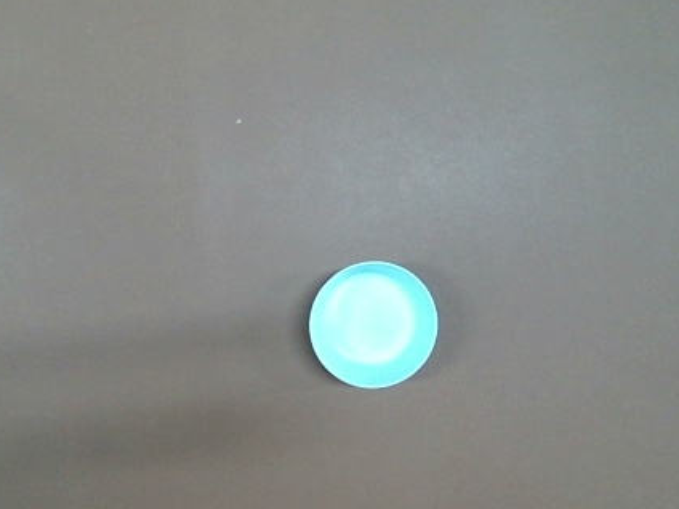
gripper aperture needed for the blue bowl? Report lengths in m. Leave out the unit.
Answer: 0.12
